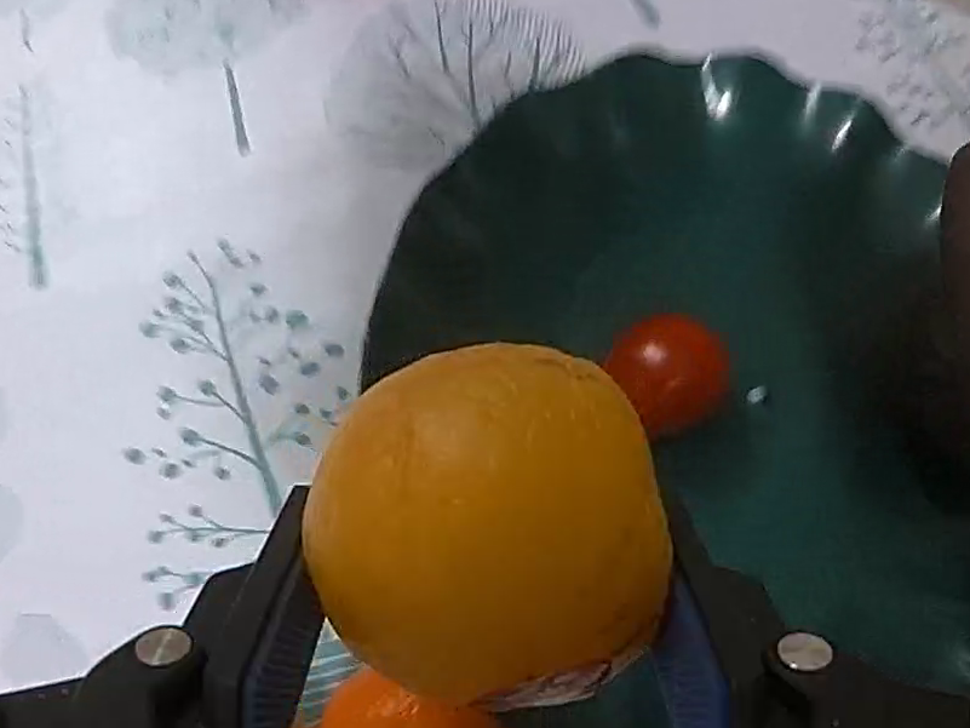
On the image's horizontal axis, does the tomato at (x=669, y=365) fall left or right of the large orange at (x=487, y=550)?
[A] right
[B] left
[A]
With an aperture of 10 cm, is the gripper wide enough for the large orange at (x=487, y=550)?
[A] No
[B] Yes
[B]
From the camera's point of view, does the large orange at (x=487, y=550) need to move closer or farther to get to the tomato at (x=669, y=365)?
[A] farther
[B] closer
[A]
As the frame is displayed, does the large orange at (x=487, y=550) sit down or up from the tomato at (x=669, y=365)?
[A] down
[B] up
[A]
